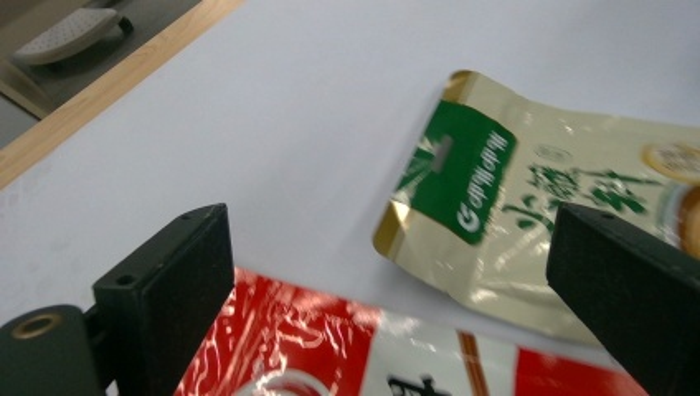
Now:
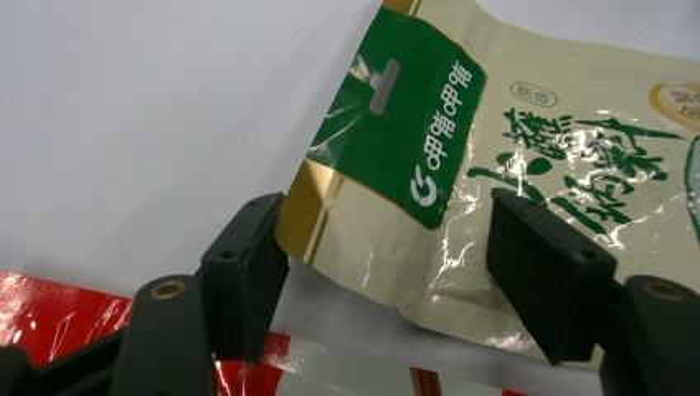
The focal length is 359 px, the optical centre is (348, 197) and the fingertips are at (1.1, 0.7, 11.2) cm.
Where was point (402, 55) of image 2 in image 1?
[453, 131]
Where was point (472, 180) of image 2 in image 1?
[505, 214]
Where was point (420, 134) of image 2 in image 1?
[466, 183]
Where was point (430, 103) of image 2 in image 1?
[473, 162]
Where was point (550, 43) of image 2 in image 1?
[568, 115]
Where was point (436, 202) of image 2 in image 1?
[478, 228]
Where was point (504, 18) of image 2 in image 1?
[533, 98]
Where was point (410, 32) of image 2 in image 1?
[459, 115]
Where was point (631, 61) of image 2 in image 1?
[631, 127]
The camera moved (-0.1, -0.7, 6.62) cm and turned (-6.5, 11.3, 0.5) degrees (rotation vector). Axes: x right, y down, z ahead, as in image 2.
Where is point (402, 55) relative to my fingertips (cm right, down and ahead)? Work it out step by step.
Match in image 1: (453, 131)
Lens distortion: small
Without the rotation = (453, 131) rotated by (6.5, -11.3, -0.5) degrees = (380, 90)
Parallax in y = 90 - 55 = 35 px
Pixels from centre = 90 - 197 = -107 px
Depth = (focal length * move down - pixels from centre * move ahead) / parallax = (359 * (-0.7) - (-107) * 6.62) / 35 = (-251.3 - (-708.34)) / 35 = 457.04 / 35 = 13.1 cm
Right of the camera = (x - centre x) * depth / focal length = (402 - 348) * 13.1 / 359 = 2.0 cm
Down from the camera = (y - centre y) * depth / focal length = (55 - 197) * 13.1 / 359 = -5.2 cm
From the fingertips = (right, down, depth) - fingertips = (2.0, -5.2, 13.1) - (1.1, 0.7, 11.2) = (0.9, -5.9, 1.9) cm
Between the fingers? no
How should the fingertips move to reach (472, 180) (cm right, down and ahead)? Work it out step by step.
Match in image 1: (505, 214)
Lens distortion: small
Without the rotation = (505, 214) rotated by (6.5, -11.3, -0.5) degrees = (426, 172)
Parallax in x = 426 - 472 = -46 px
Pixels from centre = 426 - 348 = 78 px
Depth = (focal length * move right - pixels from centre * move ahead) / parallax = (359 * (-0.1) - 78 * 6.62) / (-46) = (-35.9 - 516.36) / (-46) = -552.26 / (-46) = 12.0 cm
Right of the camera = (x - centre x) * depth / focal length = (472 - 348) * 12.0 / 359 = 4.1 cm
Down from the camera = (y - centre y) * depth / focal length = (180 - 197) * 12.0 / 359 = -0.6 cm
From the fingertips = (right, down, depth) - fingertips = (4.1, -0.6, 12.0) - (1.1, 0.7, 11.2) = (3.0, -1.3, 0.8) cm
Between the fingers? maybe
